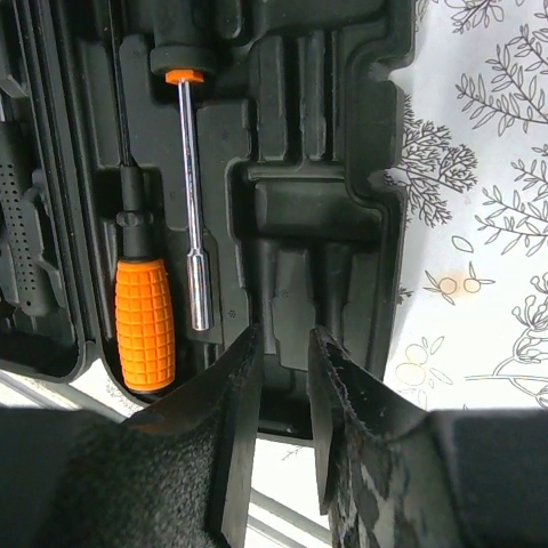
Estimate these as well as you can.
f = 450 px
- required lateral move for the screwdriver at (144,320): left
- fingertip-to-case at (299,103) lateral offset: right 0.5 cm
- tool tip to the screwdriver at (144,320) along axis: 3.5 cm
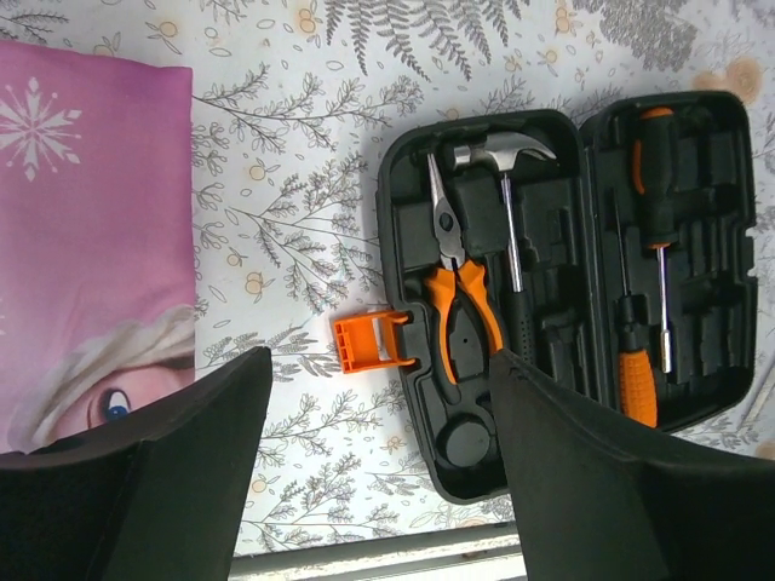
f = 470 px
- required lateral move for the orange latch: left
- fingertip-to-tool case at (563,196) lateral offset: right 12.2 cm
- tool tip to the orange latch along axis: 9.9 cm
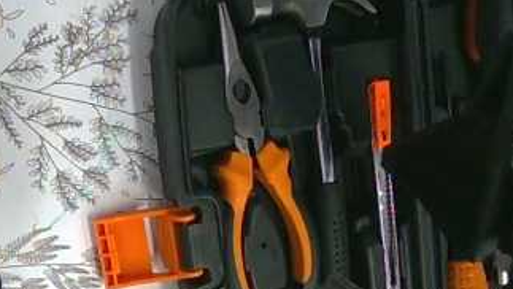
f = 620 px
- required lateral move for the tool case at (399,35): right
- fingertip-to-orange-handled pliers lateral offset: right 3.6 cm
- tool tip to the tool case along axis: 19.8 cm
